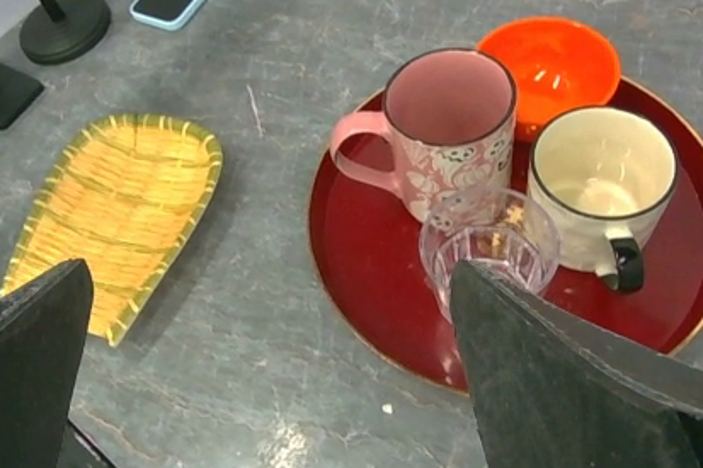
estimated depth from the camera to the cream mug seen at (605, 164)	47 centimeters.
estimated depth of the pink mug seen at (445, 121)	45 centimeters.
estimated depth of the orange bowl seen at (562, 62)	53 centimeters.
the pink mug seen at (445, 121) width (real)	13 centimeters.
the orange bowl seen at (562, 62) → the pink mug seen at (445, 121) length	16 centimeters.
